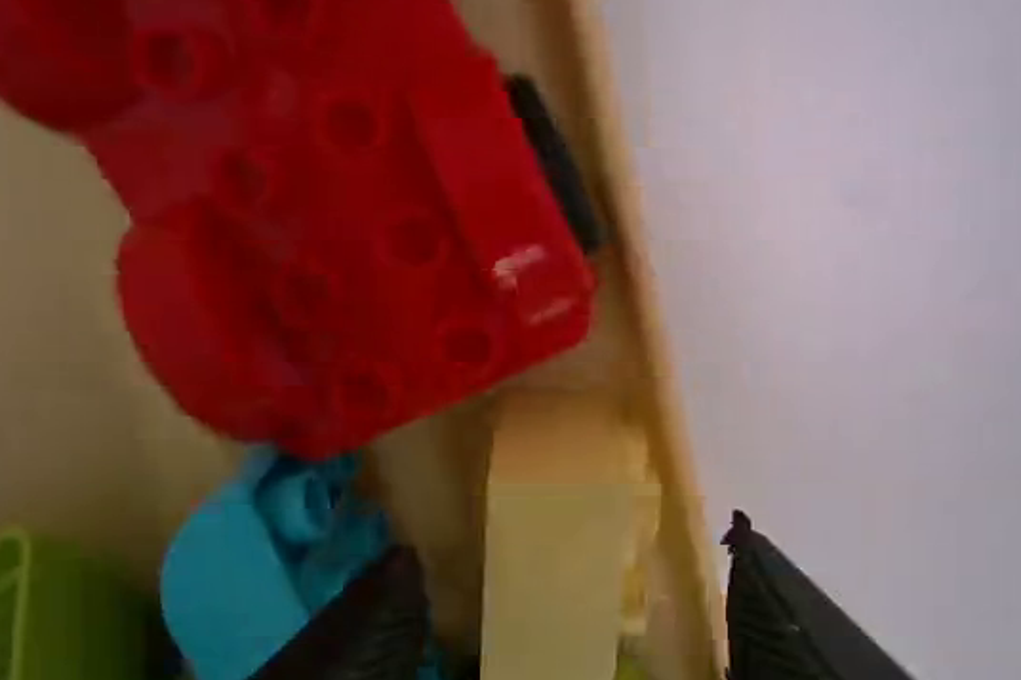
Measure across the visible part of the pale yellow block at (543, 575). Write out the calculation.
True span ≈ 1.9 cm
Endpoints: (486, 571), (623, 582)
Span in the image = √((623 - 486)² + (582 - 571)²) = 137 px
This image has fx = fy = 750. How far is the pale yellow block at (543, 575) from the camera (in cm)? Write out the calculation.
Depth = focal length · true span / span in the image = 750 · 1.9 / 137 = 10.4 cm
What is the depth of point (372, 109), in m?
0.09
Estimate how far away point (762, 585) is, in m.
0.08
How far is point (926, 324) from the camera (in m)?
0.13
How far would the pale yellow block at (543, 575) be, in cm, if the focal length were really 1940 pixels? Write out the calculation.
Depth = focal length · true span / span in the image = 1940 · 1.9 / 137 = 26.9 cm
